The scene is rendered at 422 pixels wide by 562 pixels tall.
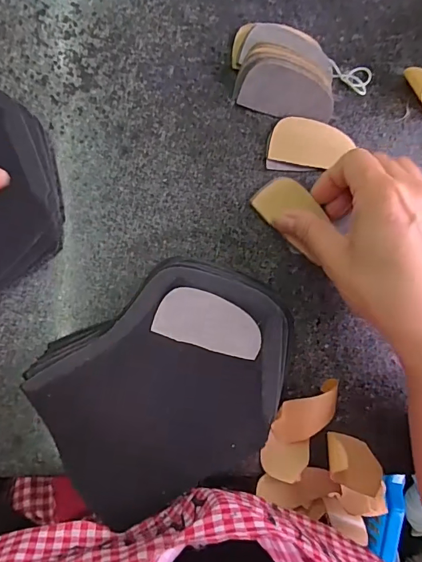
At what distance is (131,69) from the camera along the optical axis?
0.311 meters

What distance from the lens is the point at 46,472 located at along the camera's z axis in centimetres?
29.3

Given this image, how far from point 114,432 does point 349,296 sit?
17.2 centimetres

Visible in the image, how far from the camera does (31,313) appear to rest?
0.295 metres

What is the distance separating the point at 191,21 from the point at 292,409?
0.969ft

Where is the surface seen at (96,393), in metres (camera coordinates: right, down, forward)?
(-0.072, 0.072, 0.271)

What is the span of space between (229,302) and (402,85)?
8.96 inches

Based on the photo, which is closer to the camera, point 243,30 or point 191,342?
point 191,342

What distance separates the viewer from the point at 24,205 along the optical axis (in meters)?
0.284

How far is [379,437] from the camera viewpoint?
322 millimetres

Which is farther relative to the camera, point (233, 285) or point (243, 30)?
point (243, 30)

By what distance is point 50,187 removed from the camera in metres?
0.288

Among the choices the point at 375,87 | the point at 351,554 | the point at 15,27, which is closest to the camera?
the point at 351,554

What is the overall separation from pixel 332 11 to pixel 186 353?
287 mm

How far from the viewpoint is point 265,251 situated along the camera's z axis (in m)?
0.319

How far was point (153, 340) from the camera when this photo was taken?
27.3 centimetres

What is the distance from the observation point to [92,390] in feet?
0.888

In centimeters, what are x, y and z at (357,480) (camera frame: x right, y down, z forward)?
(10.7, 14.6, 31.3)

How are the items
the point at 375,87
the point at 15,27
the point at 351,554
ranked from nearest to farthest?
1. the point at 351,554
2. the point at 15,27
3. the point at 375,87

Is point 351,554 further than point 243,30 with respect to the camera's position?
No

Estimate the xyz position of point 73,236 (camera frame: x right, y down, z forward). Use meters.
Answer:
(-0.097, -0.032, 0.300)

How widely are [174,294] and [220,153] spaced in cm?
11.7

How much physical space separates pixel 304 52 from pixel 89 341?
0.253 metres
